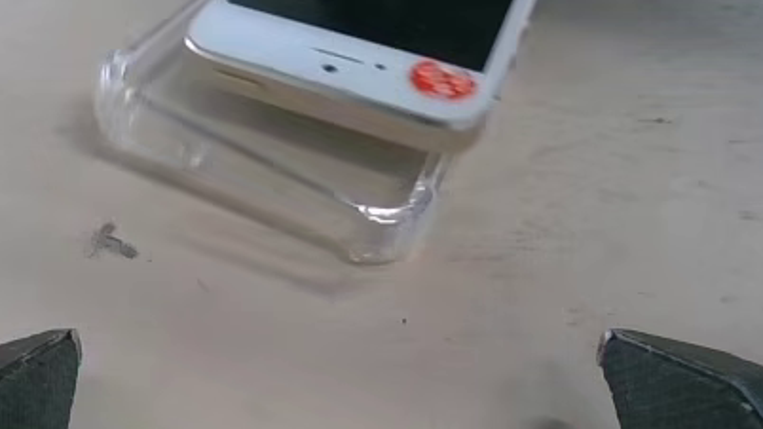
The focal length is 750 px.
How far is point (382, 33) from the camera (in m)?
0.132
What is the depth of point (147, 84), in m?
0.137
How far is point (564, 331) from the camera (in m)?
0.113
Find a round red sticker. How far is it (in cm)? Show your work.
Position in the image: (443, 78)
Opposite edges: (411, 68), (465, 96)
Apparent size = √((465 - 411)² + (96 - 68)²) = 61 px
Real size ≈ 1.0 cm
Depth = focal length · real size / apparent size = 750 · 1.0 / 61 = 12.3 cm
